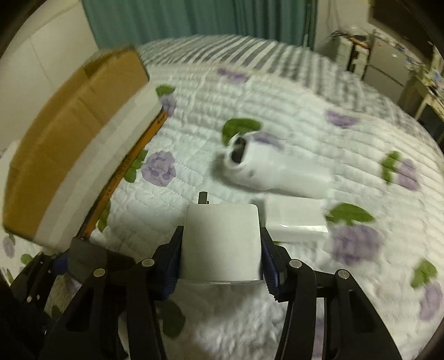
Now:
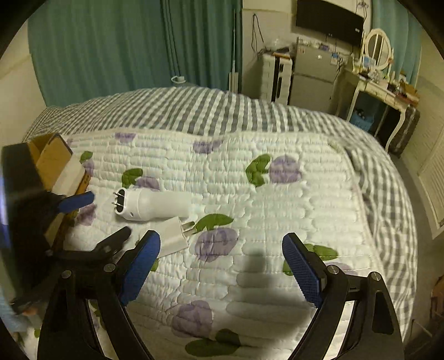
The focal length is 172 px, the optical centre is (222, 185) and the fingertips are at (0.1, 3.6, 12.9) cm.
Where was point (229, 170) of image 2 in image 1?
[365, 156]
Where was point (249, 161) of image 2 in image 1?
[384, 153]
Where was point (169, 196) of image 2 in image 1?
[308, 166]
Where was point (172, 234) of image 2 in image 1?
[310, 220]
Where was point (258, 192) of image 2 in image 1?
[389, 192]
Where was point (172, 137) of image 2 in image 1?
[303, 94]
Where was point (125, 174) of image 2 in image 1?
[230, 123]
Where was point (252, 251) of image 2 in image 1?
[396, 261]
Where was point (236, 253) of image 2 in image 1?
[380, 261]
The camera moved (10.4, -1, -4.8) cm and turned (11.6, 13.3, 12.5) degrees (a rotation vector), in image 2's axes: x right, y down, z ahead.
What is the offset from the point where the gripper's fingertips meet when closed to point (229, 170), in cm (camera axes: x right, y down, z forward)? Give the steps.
Same point in image 1: (365, 156)
Lens distortion: too large to triangulate
Depth by eye ~ 22.0 cm
Right of the camera = (x - centre x) * depth / focal length = (229 - 222) * 22.0 / 172 = 0.9 cm
Down from the camera = (y - centre y) * depth / focal length = (170 - 185) * 22.0 / 172 = -1.9 cm
Offset = (right, down, depth) - fingertips = (0.9, -1.9, 22.0) - (0.1, 3.6, 12.9) = (0.8, -5.5, 9.1) cm
If I closed now, would that point be between the fingertips? no
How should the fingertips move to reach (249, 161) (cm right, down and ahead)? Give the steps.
Same point in image 1: (384, 153)
Lens distortion: too large to triangulate
Depth by eye ~ 21.8 cm
Right of the camera ~ 3.5 cm
Down from the camera ~ -3.2 cm
Offset = (right, down, depth) - fingertips = (3.5, -3.2, 21.8) - (0.1, 3.6, 12.9) = (3.4, -6.8, 8.9) cm
If I closed now, would that point be between the fingertips? no
